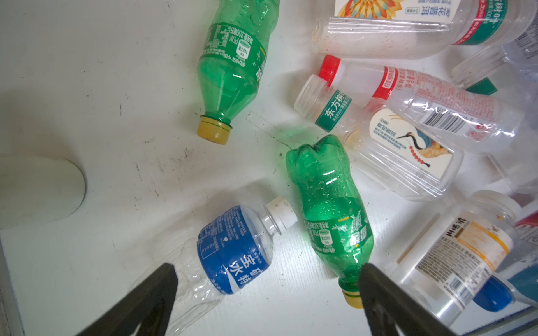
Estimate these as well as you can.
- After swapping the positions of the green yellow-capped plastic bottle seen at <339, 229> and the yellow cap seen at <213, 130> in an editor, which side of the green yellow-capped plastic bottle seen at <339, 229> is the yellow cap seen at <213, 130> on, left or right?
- right
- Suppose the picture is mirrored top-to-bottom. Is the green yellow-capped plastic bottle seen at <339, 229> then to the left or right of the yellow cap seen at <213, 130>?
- right
